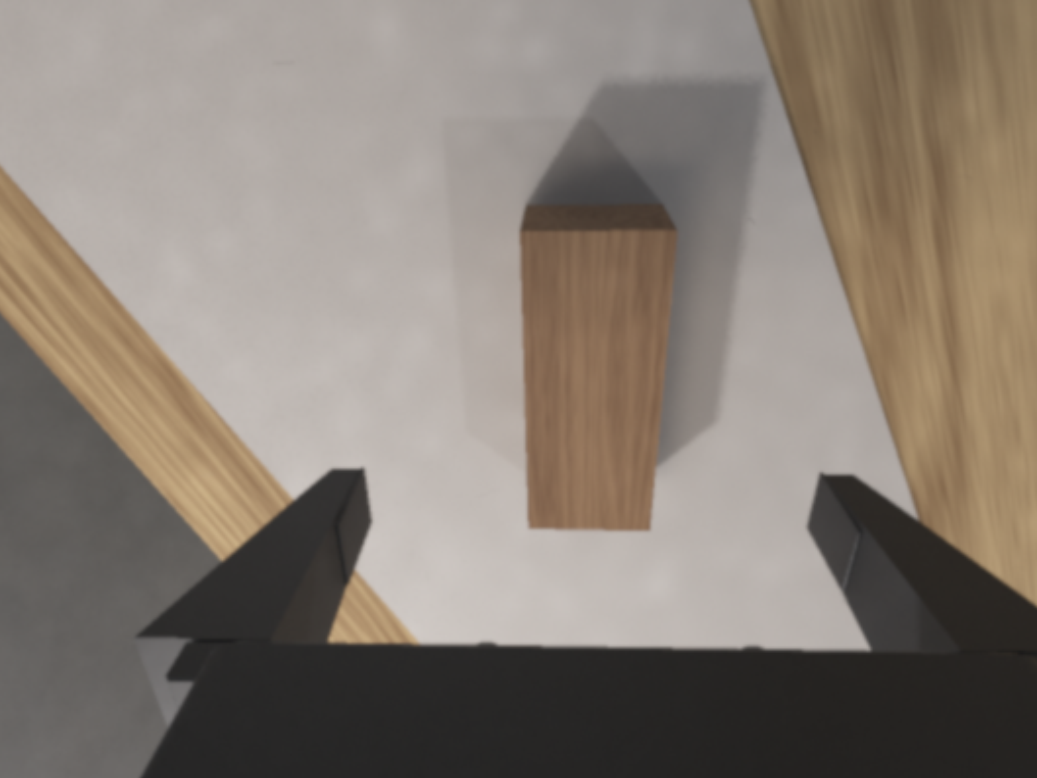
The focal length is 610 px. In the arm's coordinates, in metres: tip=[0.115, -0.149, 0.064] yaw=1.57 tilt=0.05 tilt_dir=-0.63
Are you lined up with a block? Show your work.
Block: pixel (594, 359)
Going straight down, the gripper lands at: (581, 331)
Gap right in the image ≈ 0.005 m
Gap up in the image ≈ -0.010 m
Image right, in the arm's axes = (cos(yaw), sin(yaw)) = (cos(1.57), sin(1.57)) = (0.001, 1.000)
Image up, in the arm's axes = (-sin(yaw), cos(yaw)) = (-1.000, 0.001)
Move = gap right × image right + gap up × image up = 0.005 × (0.001, 1.000) + (-0.010) × (-1.000, 0.001) = (0.010, 0.005) m
Target = tip + move = (0.115, -0.149) + (0.010, 0.005) = (0.125, -0.144) m
Length of the move = √(0.010² + 0.005²) = 0.011 m
Lined up (within 0.02 m)? 0.011 < 0.02, so yes
